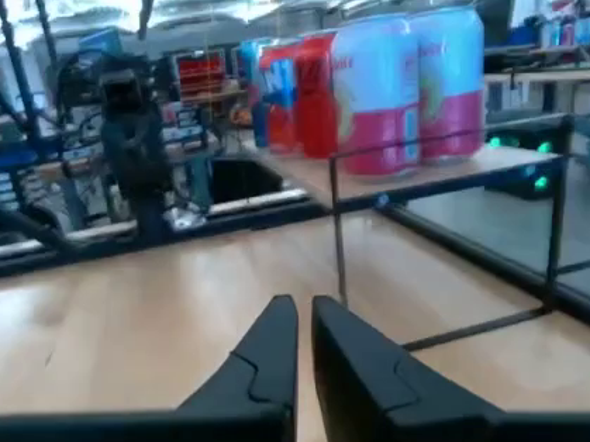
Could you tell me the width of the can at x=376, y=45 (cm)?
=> About 6.2 centimetres.
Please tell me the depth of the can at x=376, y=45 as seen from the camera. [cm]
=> About 33.4 centimetres.
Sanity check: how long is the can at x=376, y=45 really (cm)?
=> About 11.8 centimetres.
